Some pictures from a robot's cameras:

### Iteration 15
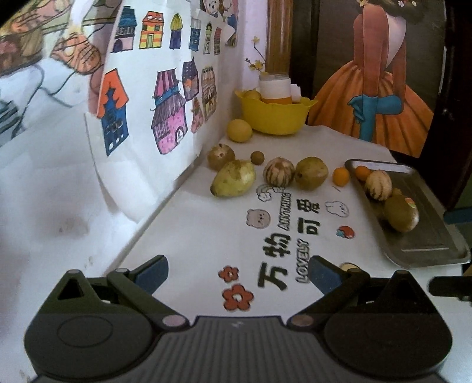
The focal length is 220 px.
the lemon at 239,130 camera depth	48.4 cm.

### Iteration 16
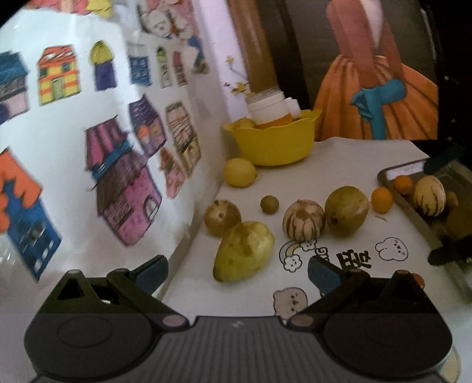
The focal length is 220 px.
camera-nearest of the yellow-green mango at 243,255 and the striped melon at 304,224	The yellow-green mango.
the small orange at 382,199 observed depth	24.5 cm.
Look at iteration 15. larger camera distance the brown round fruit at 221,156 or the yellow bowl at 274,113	The yellow bowl.
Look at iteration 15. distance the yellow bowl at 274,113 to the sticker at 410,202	35.5 cm.
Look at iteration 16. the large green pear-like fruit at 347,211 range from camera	21.3 cm.
